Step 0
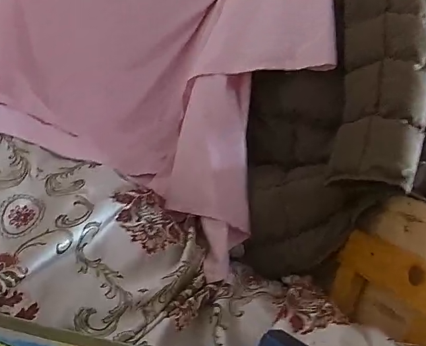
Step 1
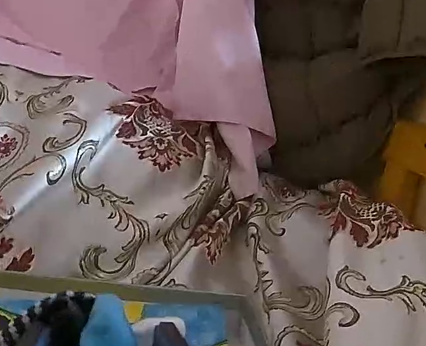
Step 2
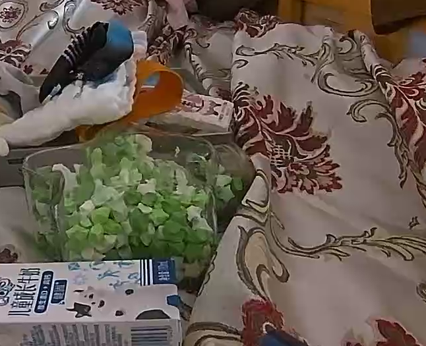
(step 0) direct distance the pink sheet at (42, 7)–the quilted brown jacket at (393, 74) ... 0.734 m
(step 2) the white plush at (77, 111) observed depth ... 0.358 m
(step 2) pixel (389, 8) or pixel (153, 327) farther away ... Pixel (389, 8)
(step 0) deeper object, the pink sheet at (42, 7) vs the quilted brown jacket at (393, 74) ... The pink sheet
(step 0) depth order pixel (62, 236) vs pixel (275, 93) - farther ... Pixel (275, 93)
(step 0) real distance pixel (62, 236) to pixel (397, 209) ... 0.475 m
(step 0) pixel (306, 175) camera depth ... 0.765 m
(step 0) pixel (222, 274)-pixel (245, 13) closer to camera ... Pixel (222, 274)
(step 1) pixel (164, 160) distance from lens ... 0.558 m
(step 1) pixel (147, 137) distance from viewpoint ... 0.572 m
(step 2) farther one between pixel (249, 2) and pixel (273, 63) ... Pixel (249, 2)
